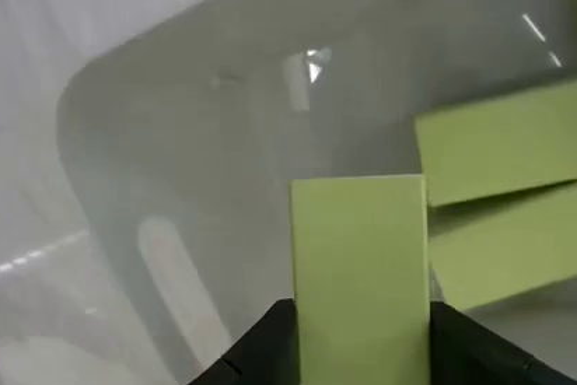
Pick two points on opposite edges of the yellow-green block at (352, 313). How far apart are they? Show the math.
Physical size ~ 2.6 cm
Endpoints: (297, 316), (429, 311)
Size in the image = sqrt((429 - 297)**2 + (316 - 311)**2) = 132 px
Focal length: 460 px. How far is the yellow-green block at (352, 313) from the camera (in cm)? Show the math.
Depth = focal length * physical size / size in the image = 460 * 2.6 / 132 = 9.1 cm
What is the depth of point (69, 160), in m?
0.200
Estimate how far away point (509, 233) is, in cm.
14.7
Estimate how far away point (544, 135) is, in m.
0.140
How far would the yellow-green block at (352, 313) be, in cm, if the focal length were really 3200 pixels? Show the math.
Depth = focal length * physical size / size in the image = 3200 * 2.6 / 132 = 63.0 cm
